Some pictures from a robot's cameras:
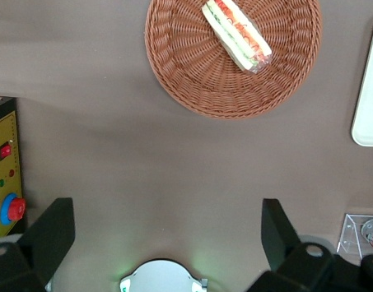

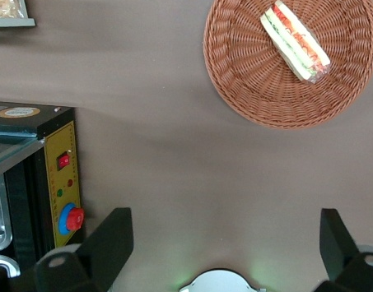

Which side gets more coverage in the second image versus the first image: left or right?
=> Left.
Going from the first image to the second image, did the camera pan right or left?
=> Left.
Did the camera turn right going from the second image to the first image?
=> Yes.
